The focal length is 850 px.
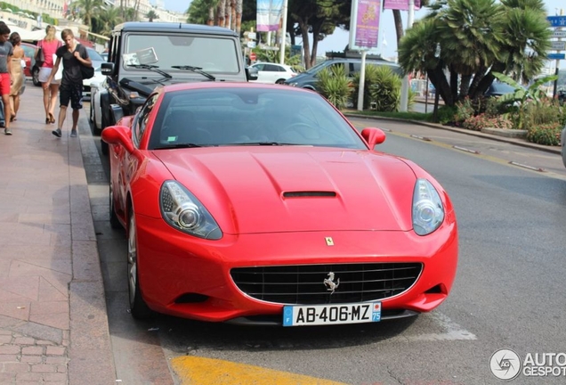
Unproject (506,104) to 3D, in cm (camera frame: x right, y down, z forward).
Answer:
(632, -248, 2389)

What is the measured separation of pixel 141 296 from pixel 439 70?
71.9 ft

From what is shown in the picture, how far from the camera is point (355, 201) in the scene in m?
4.88

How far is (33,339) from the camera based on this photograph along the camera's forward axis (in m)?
4.43

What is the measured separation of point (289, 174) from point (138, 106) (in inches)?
231

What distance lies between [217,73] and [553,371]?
8573 millimetres

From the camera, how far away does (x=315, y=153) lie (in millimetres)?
5637

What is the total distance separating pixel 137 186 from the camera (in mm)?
5176

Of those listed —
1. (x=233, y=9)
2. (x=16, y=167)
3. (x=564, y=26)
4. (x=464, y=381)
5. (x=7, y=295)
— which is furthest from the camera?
(x=233, y=9)

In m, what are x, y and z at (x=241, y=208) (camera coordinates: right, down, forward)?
(-0.23, 0.09, 4.71)

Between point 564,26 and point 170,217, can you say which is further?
point 564,26

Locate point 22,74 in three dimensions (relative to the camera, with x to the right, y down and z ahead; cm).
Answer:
(-493, -223, 1602)

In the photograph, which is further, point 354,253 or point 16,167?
point 16,167

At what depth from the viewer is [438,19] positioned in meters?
24.9

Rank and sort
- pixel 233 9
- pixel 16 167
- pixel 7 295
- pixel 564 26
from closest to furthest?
pixel 7 295 < pixel 16 167 < pixel 564 26 < pixel 233 9

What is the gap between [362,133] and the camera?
6.54 m

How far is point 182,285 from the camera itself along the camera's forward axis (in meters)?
4.52

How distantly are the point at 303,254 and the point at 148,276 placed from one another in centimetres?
91

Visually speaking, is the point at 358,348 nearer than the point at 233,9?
Yes

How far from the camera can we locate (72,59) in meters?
13.9

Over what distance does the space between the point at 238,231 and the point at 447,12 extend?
21.5m

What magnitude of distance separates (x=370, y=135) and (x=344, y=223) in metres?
1.85

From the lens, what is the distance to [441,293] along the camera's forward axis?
15.9 feet
